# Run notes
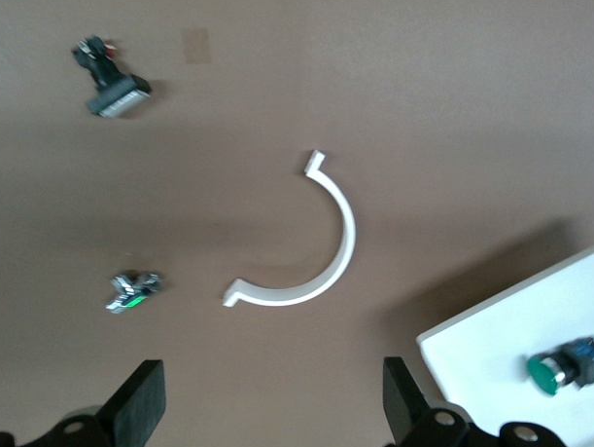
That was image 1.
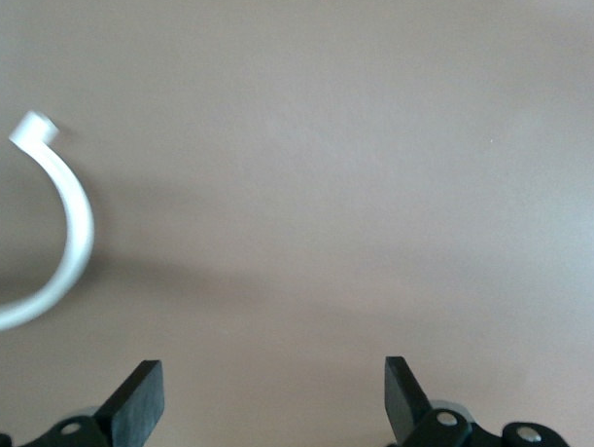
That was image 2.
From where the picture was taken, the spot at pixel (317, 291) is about 36 centimeters away.
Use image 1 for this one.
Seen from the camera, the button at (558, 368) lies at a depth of 39 centimeters.
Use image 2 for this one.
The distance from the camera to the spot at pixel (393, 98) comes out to 34 centimeters.
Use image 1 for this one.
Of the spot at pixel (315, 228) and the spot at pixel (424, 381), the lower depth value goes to the spot at pixel (315, 228).
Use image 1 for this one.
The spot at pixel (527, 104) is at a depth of 39 centimeters.
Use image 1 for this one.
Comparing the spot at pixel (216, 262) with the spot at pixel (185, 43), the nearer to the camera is the spot at pixel (185, 43).
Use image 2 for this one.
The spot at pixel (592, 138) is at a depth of 41 centimeters.
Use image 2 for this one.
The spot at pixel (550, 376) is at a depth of 46 centimeters.
